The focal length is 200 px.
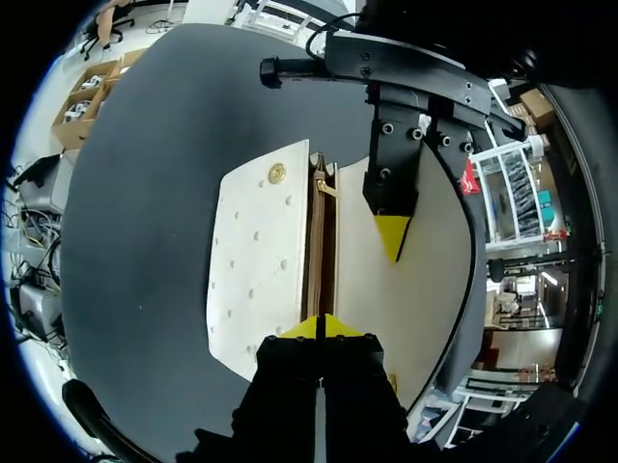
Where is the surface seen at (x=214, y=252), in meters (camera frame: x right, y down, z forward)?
(-0.117, 0.014, 0.205)

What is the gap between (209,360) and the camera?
20.1 centimetres

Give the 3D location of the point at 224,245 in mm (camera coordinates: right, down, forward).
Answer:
(-99, 6, 195)

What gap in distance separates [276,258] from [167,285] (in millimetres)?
159

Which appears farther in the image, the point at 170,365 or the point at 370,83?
the point at 170,365

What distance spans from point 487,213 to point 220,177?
2881mm

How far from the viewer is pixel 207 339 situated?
0.206 m

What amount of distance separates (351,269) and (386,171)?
8.6cm

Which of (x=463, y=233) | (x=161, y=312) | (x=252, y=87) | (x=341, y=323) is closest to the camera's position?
(x=463, y=233)

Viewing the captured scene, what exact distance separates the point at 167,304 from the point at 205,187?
157 mm

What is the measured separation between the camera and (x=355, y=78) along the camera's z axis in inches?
2.52

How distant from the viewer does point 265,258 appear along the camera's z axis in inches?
6.27

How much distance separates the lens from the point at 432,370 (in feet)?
0.207

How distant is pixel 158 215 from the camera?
0.193 m

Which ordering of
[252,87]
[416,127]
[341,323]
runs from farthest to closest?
[252,87] → [341,323] → [416,127]

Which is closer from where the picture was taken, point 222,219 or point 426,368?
point 426,368

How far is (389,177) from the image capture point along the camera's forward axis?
92mm

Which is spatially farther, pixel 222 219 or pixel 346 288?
pixel 222 219

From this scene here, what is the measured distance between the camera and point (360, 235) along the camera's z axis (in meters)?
0.153

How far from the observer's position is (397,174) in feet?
0.300

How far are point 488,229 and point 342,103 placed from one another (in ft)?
8.573

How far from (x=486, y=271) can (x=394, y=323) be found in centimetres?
155.4

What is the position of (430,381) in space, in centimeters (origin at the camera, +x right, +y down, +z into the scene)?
(4.6, 6.0, 6.2)
